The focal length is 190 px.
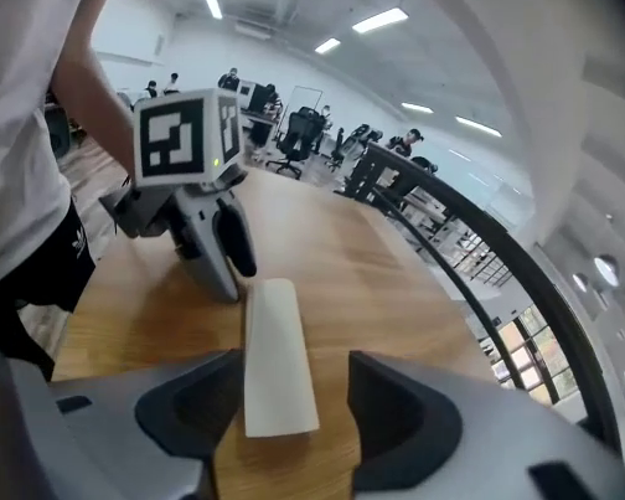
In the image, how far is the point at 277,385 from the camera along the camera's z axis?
0.470ft

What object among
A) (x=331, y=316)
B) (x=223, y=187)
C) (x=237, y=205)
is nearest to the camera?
(x=223, y=187)

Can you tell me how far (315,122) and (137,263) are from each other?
3226 millimetres

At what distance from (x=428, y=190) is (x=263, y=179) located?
0.68 meters

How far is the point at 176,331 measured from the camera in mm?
147

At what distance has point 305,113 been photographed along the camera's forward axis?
252.7 centimetres

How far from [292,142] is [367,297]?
3.10 meters

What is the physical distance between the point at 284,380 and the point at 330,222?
40.5 centimetres

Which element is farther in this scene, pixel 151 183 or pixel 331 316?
pixel 331 316

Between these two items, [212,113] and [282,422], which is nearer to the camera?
[212,113]

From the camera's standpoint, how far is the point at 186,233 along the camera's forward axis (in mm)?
136

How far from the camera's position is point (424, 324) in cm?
34.3

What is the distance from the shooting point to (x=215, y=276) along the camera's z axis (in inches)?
6.25

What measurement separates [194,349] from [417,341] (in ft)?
1.13

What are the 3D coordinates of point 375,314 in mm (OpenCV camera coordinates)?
(107, 107, 300)

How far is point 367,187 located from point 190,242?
3.951 ft

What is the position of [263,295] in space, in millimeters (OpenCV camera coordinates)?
(-57, 54, 208)

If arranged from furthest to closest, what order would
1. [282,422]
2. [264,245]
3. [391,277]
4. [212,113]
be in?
[391,277], [264,245], [282,422], [212,113]

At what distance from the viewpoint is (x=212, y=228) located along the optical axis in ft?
0.50

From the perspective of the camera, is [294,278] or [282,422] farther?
[294,278]

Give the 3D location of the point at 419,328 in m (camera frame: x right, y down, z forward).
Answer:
(0.211, 0.147, 0.326)

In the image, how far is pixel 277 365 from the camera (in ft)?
0.52

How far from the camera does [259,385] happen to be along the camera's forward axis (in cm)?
13.9
